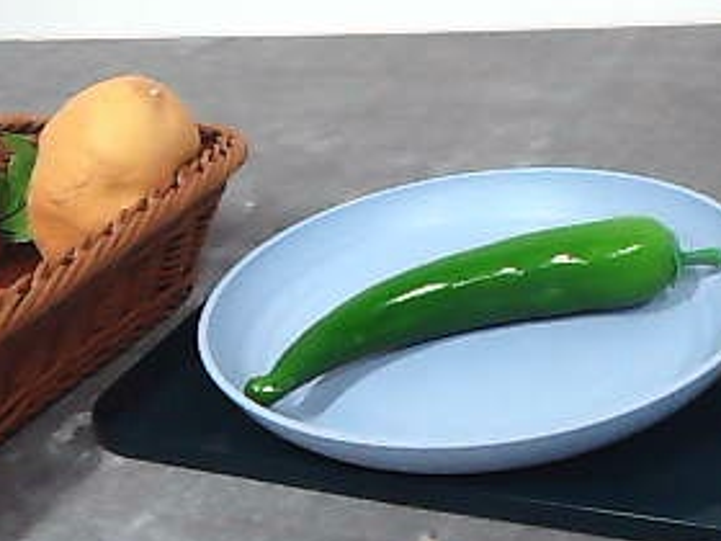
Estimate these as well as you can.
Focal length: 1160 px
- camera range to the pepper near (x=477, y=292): 16.0 in.
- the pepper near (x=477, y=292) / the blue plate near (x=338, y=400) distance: 2.5 in.
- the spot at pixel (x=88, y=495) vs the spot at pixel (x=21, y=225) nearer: The spot at pixel (x=88, y=495).
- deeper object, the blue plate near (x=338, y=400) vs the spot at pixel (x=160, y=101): The spot at pixel (x=160, y=101).
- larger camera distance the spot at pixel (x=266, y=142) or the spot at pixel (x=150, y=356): The spot at pixel (x=266, y=142).
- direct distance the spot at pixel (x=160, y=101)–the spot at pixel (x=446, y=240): 4.9 in.
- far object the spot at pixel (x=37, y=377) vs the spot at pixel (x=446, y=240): The spot at pixel (x=446, y=240).
